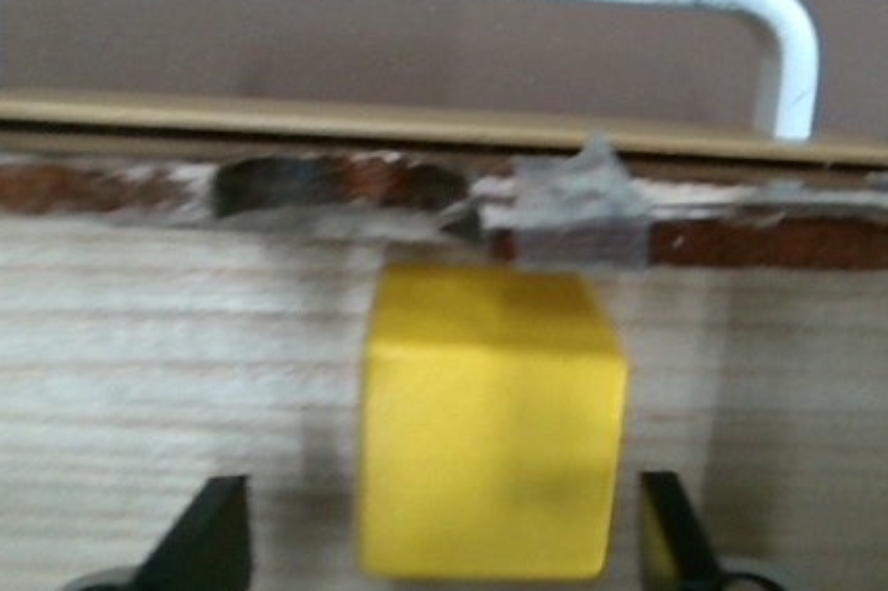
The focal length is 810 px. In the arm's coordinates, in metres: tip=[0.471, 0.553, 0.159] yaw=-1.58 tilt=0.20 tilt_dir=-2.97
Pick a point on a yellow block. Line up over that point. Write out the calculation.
Yellow block: at (492, 422)
Where the gripper would land: (445, 500)
Gap right in the image ≈ 0.009 m
Gap up in the image ≈ 0.027 m
Image right, in the arm's axes = (cos(yaw), sin(yaw)) = (cos(-1.58), sin(-1.58)) = (-0.009, -1.000)
Image up, in the arm's axes = (-sin(yaw), cos(yaw)) = (1.000, -0.009)
Move = gap right · image right + gap up · image up = 0.009 · (-0.009, -1.000) + 0.027 · (1.000, -0.009) = (0.027, -0.009) m
New position = tip + move = (0.471, 0.553) + (0.027, -0.009) = (0.498, 0.544) m
Distance to move = √(0.027² + (-0.009)²) = 0.028 m
Lined up already (within 0.02 m)? 0.028 ≥ 0.02, so no
